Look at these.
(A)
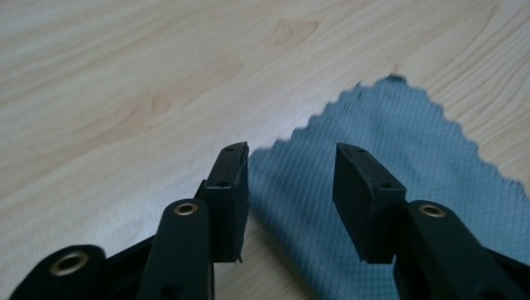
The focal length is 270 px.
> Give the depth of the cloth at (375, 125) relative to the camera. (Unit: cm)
16.1
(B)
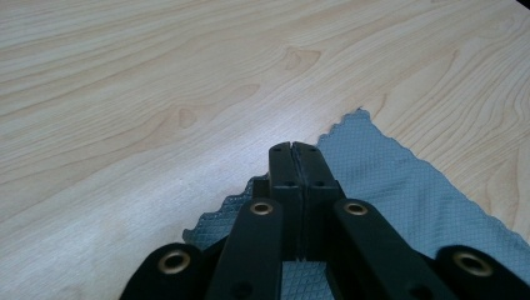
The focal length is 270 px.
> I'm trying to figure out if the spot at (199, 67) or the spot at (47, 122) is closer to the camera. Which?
spot at (47, 122)
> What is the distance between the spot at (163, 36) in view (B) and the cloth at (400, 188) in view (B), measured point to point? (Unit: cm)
20.3
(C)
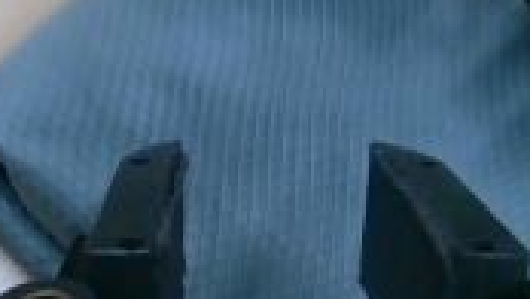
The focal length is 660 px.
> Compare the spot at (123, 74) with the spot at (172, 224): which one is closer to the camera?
spot at (172, 224)
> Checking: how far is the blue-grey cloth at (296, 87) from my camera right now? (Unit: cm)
15.3
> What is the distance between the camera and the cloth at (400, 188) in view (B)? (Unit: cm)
17.7
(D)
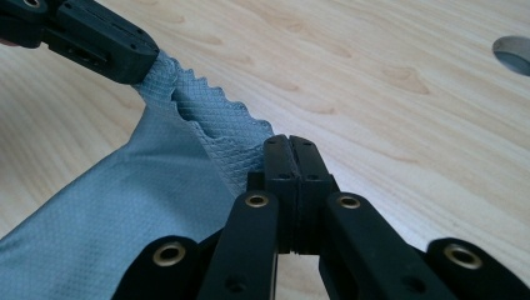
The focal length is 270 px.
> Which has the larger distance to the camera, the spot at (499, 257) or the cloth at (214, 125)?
spot at (499, 257)
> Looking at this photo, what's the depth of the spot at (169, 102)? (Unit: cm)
12.1
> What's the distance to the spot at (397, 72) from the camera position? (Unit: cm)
21.8
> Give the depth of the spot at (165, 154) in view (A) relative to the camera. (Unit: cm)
14.8
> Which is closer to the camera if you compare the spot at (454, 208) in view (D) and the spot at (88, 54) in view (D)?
spot at (88, 54) in view (D)
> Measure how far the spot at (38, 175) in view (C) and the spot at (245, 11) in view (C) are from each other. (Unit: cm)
6.8
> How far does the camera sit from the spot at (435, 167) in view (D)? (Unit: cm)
17.7
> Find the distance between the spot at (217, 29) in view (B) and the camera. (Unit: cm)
22.1
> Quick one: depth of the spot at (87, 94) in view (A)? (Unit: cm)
16.3
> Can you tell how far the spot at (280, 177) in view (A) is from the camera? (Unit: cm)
13.0
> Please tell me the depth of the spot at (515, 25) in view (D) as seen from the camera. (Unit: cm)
24.3
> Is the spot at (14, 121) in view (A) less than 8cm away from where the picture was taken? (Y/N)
N.
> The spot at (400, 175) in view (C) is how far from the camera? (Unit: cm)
9.2
